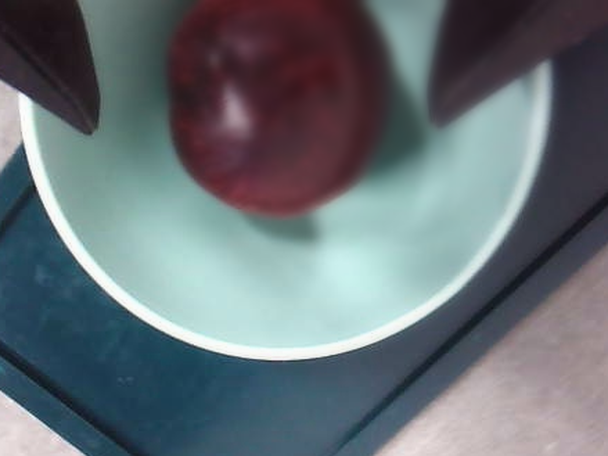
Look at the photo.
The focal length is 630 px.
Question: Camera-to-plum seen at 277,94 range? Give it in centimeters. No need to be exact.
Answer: 15

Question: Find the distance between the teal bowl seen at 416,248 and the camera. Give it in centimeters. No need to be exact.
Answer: 18

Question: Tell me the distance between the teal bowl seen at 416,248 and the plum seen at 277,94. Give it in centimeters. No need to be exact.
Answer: 6

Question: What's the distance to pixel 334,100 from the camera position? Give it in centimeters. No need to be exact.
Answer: 16

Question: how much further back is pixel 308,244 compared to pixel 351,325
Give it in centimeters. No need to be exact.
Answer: 4

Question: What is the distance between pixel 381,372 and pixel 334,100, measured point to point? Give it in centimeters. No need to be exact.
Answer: 11

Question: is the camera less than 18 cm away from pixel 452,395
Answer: No.

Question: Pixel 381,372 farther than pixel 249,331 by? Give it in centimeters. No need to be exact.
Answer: 6

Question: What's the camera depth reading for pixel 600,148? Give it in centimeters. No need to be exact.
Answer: 21

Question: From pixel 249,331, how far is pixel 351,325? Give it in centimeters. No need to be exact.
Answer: 3

